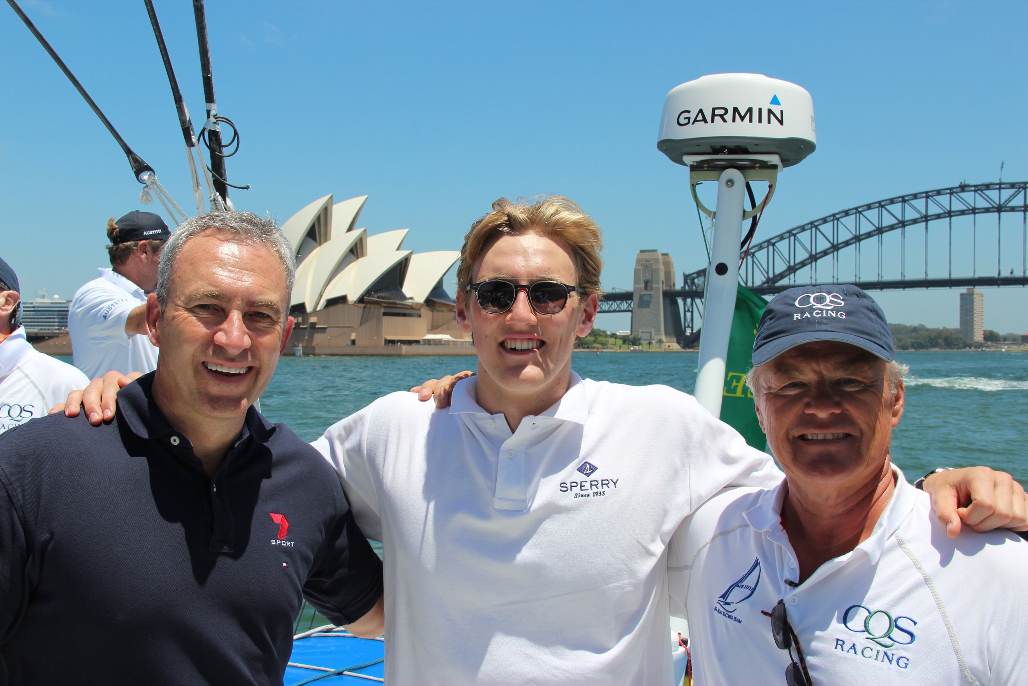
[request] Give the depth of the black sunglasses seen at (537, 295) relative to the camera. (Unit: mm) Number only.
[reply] 1263
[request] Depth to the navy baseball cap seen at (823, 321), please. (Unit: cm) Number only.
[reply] 106.9
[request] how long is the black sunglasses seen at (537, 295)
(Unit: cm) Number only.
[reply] 16.7
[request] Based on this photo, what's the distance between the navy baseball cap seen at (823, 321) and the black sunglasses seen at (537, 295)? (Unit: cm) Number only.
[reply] 39.6
